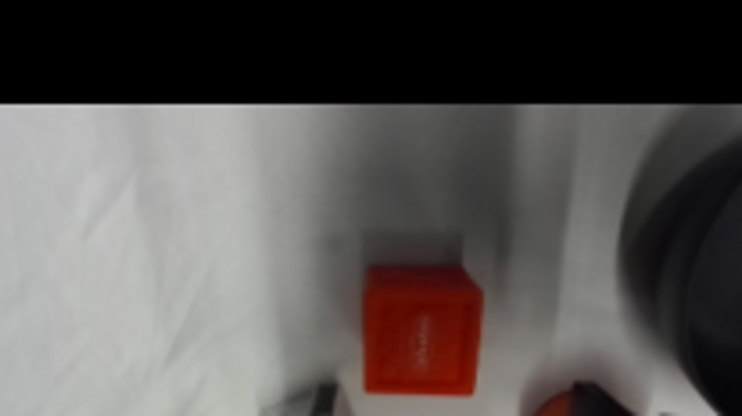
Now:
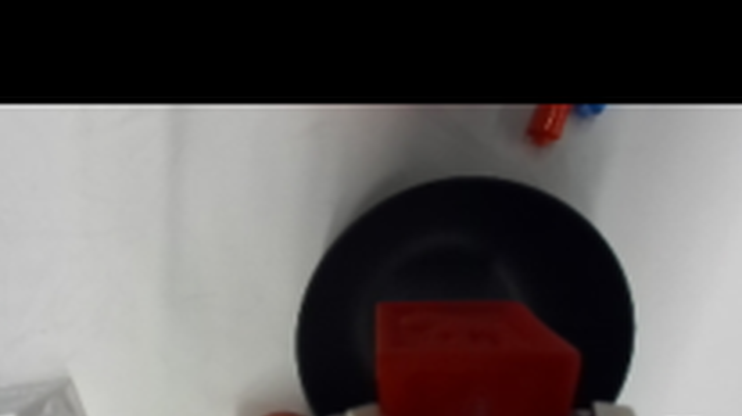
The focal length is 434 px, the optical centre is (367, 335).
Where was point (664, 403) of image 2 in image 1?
out of view
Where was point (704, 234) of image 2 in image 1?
out of view
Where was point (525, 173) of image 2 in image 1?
out of view
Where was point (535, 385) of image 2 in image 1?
moved
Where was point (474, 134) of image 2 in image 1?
out of view
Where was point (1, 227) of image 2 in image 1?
[264, 231]
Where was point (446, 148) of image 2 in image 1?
out of view
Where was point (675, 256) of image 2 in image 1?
out of view
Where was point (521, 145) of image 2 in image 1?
out of view
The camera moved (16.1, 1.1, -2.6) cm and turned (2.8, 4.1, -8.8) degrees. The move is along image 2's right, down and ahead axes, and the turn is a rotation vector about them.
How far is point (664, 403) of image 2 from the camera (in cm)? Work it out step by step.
Match in image 1: out of view, so can't triangulate
Depth ≈ 30.2 cm
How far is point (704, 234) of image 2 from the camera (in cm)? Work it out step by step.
Match in image 1: out of view, so can't triangulate
Depth ≈ 27.0 cm
